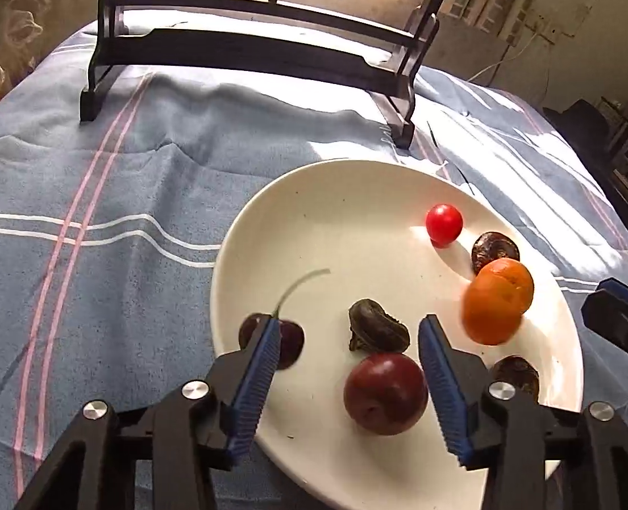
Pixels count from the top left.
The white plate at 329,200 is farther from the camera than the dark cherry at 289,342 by 8.1 centimetres.
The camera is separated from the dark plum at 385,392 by 14.9 centimetres.
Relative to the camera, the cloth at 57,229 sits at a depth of 18.9 centimetres.
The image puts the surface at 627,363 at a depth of 24.5 centimetres.
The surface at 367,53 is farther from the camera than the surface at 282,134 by 19.0 centimetres.
